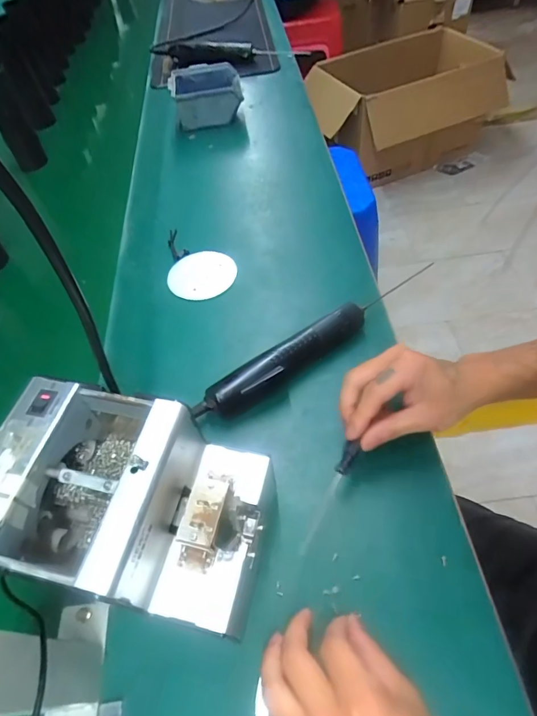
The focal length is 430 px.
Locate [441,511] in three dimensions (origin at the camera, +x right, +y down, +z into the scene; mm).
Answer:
(156, 138, 389)

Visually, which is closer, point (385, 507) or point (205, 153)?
point (385, 507)

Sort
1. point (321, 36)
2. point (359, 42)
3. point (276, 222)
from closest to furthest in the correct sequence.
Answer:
point (276, 222) < point (321, 36) < point (359, 42)

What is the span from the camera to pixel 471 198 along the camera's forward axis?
198.9cm

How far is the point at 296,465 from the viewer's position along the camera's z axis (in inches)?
16.70

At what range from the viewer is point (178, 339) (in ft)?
1.758

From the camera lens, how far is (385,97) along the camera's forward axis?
1763 mm

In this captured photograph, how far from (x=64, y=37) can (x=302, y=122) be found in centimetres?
81.8

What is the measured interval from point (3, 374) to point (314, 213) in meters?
0.532

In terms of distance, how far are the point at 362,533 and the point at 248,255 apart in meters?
0.410

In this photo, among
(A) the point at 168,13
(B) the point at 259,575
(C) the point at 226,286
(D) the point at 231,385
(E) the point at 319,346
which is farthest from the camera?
(A) the point at 168,13

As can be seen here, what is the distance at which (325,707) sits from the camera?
0.257m

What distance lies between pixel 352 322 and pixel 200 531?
297 mm

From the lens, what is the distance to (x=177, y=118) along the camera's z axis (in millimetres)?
865

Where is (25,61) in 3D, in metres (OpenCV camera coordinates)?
(-0.515, -0.630, 0.915)

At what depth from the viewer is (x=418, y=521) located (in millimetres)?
385

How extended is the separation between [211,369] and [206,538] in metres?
0.255

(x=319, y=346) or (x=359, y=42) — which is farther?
(x=359, y=42)

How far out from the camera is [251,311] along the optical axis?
56.3 cm

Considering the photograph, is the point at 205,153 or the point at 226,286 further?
the point at 205,153

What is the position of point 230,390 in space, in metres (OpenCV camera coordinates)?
(-0.038, 0.033, 0.433)

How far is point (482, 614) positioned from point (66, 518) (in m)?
0.344

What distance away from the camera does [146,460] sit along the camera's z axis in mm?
277
